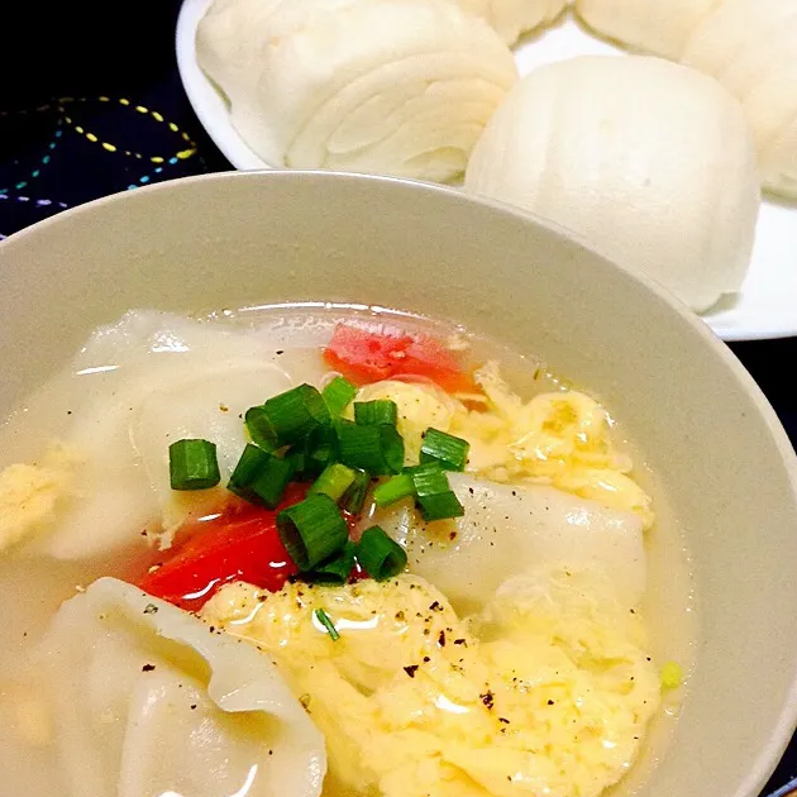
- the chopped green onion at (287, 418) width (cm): 0.8
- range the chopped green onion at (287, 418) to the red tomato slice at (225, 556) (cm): 2.4
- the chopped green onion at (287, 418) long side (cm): 1.3
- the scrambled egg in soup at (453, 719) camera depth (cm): 22.0
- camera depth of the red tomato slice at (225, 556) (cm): 23.6
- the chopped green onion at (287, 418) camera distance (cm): 23.8
